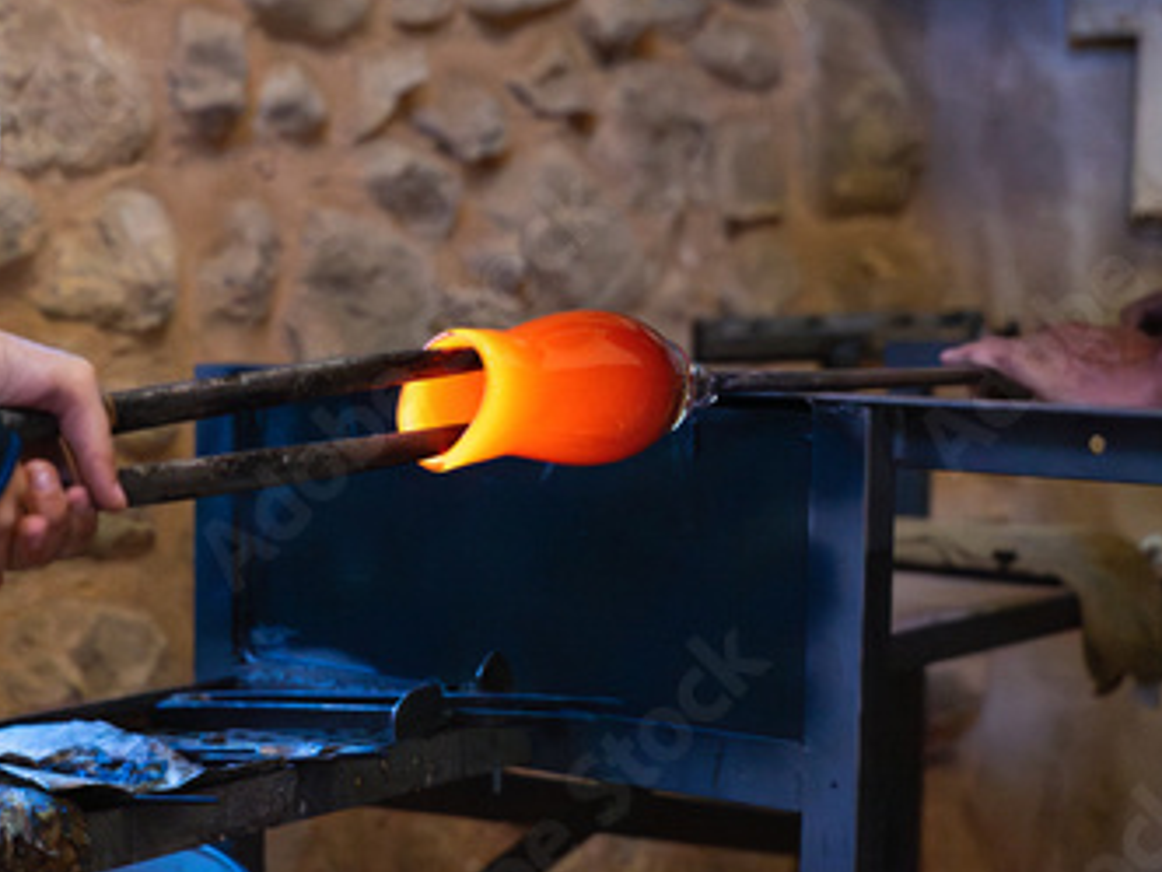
the glowing molten glass @ (554, 393) actual length	0.2 m
the glowing molten glass @ (554, 393) width (real)	0.1 m
sensor-to-glowing molten glass @ (554, 393) distance	1.8 m
